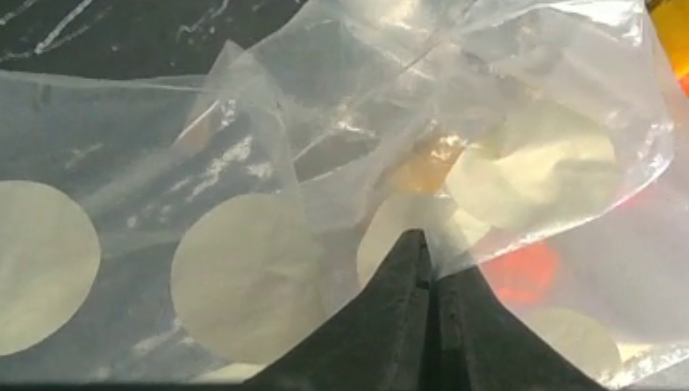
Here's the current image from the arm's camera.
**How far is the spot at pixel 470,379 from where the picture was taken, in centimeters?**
8 centimeters

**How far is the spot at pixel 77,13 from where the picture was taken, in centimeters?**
25 centimeters

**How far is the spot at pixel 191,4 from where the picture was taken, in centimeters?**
27 centimeters

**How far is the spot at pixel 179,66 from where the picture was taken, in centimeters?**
30 centimeters

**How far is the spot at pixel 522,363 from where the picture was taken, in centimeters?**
8 centimeters

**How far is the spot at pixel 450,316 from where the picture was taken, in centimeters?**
10 centimeters

